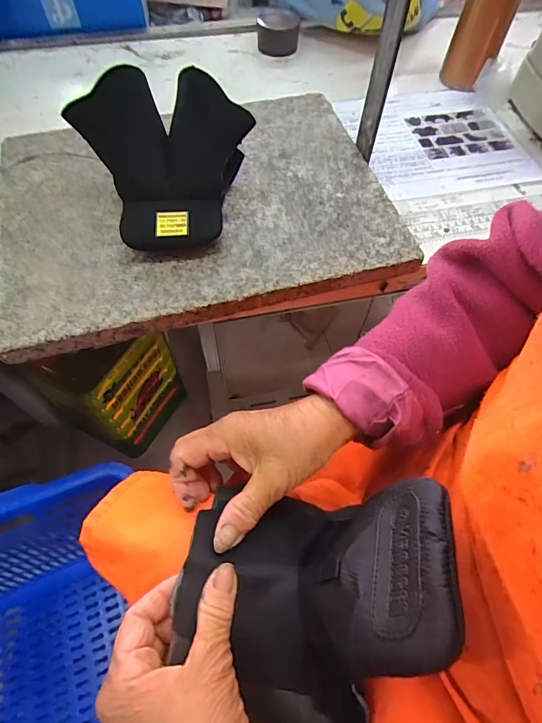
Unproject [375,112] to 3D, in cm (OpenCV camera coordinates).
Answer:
(11.0, -26.0, 42.4)

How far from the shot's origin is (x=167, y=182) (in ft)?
1.321

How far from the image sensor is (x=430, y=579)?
184 millimetres

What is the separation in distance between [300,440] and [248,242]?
0.217 meters

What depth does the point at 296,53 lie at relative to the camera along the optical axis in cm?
63.5

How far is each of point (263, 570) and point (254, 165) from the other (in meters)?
0.404

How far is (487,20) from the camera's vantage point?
52.3 cm

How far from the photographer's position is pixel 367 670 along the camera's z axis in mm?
193

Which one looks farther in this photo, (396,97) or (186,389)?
(186,389)

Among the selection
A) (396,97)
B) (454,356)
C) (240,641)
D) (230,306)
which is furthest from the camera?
(396,97)

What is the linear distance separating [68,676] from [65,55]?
936 millimetres

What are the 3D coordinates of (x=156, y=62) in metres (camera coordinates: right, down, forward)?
(-0.177, -0.462, 0.626)

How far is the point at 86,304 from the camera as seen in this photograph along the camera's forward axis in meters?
0.359

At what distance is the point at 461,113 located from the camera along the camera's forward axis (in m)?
0.558

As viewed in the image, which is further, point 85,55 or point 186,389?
point 186,389

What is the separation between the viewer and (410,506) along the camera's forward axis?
8.78 inches

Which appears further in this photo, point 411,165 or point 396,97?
point 396,97

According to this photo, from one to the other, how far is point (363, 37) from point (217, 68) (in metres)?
0.238

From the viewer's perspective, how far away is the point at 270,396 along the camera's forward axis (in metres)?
1.048

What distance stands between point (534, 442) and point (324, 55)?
74.0cm

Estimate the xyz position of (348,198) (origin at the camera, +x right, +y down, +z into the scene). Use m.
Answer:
(0.081, -0.171, 0.426)

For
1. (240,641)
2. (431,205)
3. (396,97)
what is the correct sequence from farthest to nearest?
(396,97)
(431,205)
(240,641)

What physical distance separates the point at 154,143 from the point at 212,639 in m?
0.419
